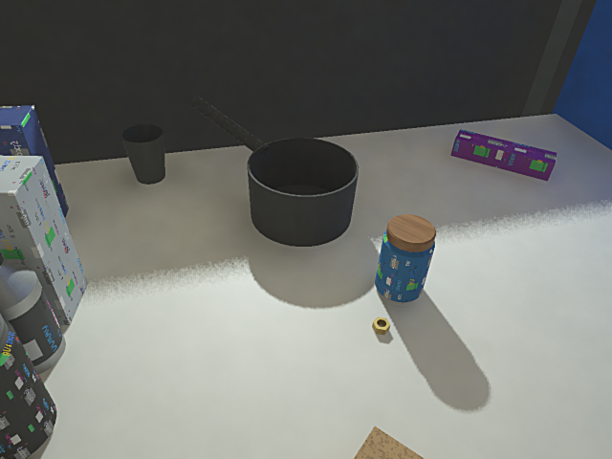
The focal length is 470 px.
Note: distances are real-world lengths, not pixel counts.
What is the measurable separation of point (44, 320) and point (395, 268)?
40.8cm

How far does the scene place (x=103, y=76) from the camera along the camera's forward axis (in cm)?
91.5

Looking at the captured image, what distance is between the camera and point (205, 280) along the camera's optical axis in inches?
25.81

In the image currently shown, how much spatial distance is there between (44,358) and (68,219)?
0.284 m

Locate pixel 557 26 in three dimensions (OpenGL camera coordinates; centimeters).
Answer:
(106.1, 85.9, -200.1)

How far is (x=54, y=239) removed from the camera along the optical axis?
546 millimetres

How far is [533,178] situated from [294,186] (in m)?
0.456

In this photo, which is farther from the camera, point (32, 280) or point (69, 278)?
point (69, 278)

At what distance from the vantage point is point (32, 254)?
1.678ft

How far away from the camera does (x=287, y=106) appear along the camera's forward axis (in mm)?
1061

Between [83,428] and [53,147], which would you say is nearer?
[83,428]

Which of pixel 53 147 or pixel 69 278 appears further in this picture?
pixel 53 147

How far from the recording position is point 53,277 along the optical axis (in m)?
0.542

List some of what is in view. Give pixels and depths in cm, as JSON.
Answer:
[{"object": "box", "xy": [39, 233], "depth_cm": 51.1}, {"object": "cup", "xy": [145, 153], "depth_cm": 78.3}, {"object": "nut", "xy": [381, 322], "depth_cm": 60.5}, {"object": "jar", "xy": [404, 257], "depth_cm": 58.2}]

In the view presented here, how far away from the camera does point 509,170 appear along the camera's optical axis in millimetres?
912

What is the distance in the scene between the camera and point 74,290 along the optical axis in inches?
23.53

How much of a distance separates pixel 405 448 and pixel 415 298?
0.728 ft

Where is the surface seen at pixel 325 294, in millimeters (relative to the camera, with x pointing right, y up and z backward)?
(27, -88, -645)
